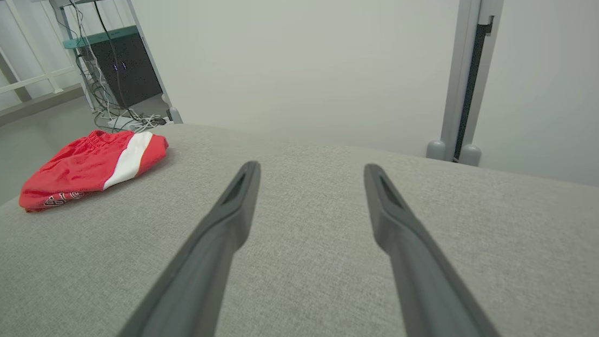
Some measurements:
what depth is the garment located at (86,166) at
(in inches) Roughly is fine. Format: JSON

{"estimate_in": 15}

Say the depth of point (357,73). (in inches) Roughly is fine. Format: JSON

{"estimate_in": 24}

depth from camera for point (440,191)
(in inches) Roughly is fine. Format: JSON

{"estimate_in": 11}

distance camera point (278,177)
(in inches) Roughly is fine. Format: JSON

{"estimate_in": 14}

